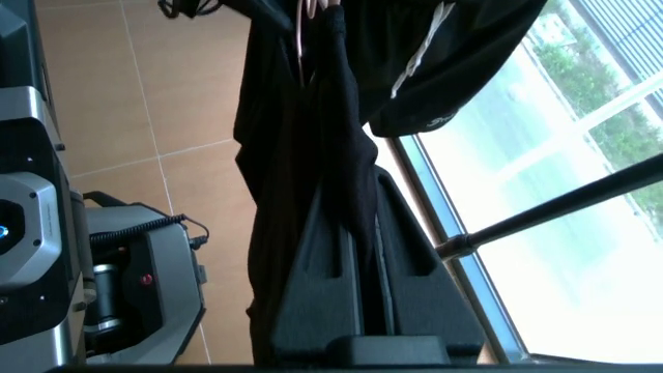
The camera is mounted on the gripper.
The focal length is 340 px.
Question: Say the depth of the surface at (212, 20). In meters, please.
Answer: It's roughly 1.626 m from the lens.

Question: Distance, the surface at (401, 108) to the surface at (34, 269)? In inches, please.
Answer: The distance is about 24.4 in.

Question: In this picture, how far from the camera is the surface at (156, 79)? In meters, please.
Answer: It's roughly 1.449 m from the lens.

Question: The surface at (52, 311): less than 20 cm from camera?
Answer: No.

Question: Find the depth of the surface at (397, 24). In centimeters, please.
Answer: Maybe 43.5 cm.

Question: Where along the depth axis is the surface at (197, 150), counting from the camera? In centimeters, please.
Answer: I'd say 136.9 cm.

